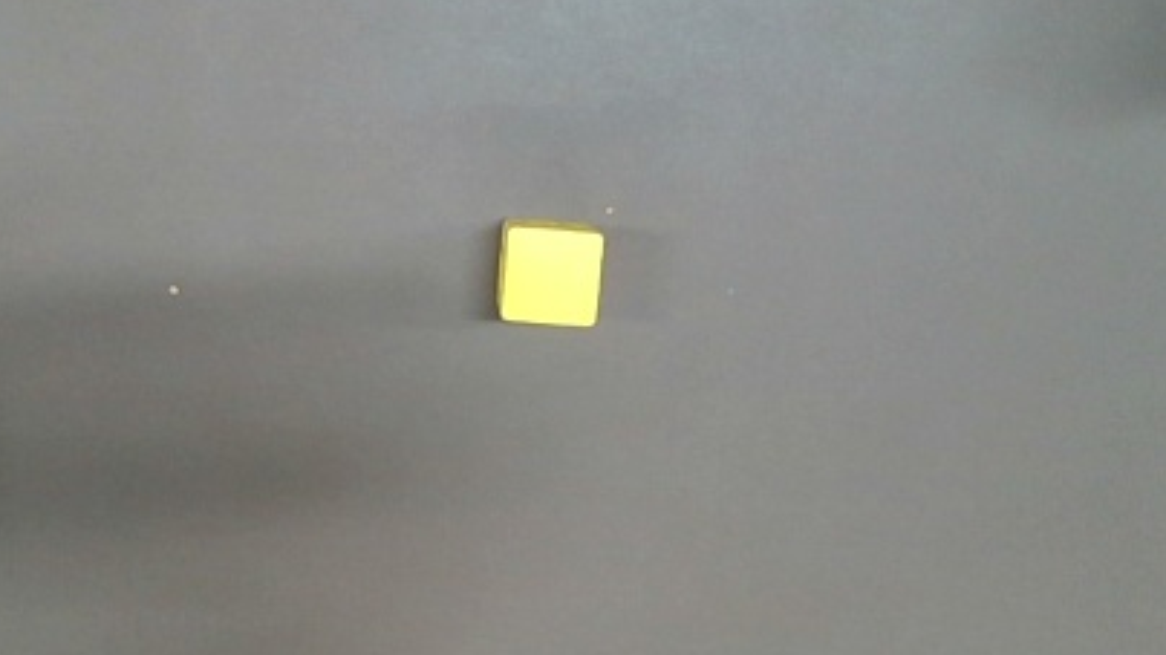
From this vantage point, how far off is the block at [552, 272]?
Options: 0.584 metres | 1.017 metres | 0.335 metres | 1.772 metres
0.584 metres
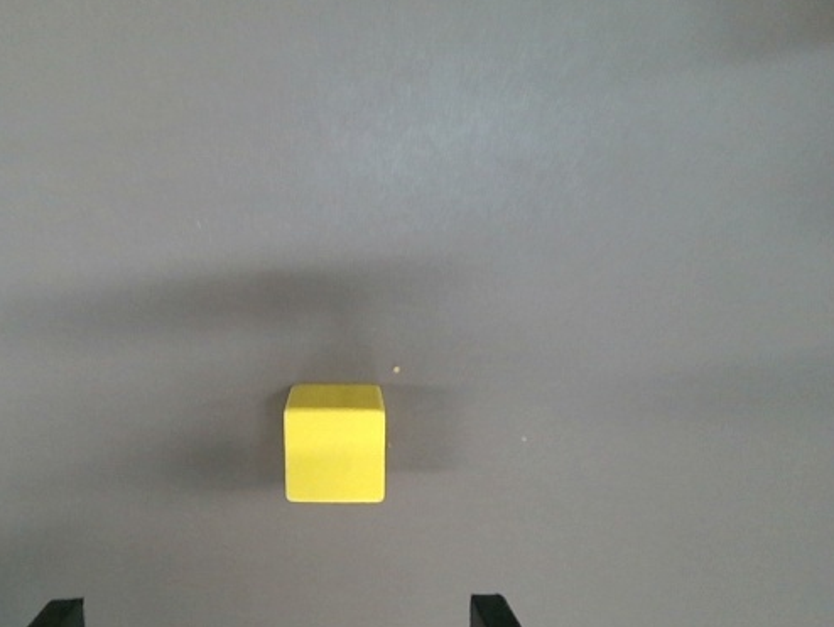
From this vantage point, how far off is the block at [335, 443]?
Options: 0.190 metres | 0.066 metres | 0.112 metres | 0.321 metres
0.321 metres
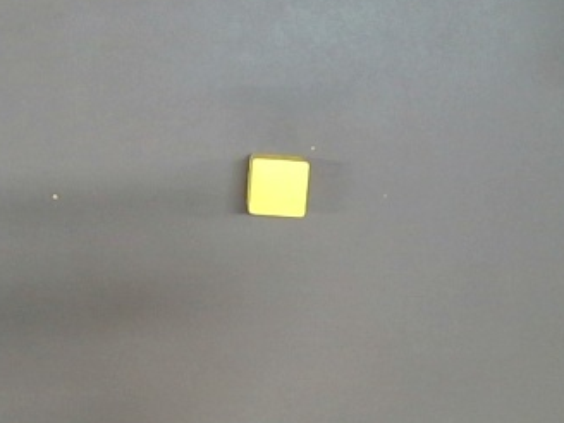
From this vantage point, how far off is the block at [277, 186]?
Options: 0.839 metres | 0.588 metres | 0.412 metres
0.588 metres
